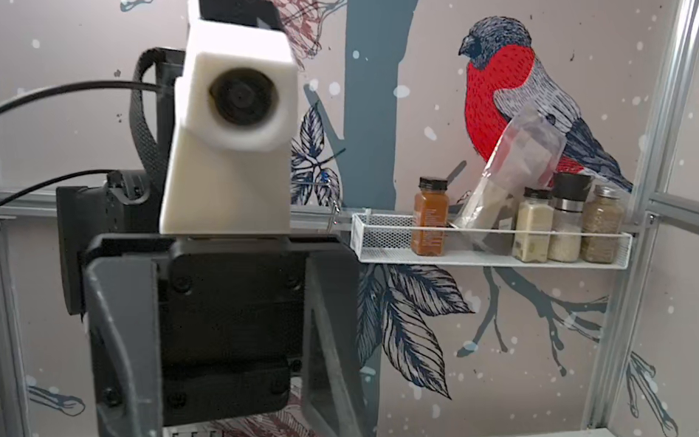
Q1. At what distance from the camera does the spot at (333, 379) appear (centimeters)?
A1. The depth is 17 centimeters.

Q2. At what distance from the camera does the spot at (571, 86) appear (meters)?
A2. Its depth is about 0.81 meters.

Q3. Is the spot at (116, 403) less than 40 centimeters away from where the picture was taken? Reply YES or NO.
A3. YES

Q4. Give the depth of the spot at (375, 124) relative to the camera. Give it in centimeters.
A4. About 77 centimeters.

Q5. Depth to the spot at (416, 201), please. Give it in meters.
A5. The depth is 0.73 meters.

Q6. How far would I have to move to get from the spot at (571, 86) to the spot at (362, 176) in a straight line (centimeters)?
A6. Estimated: 37 centimeters.

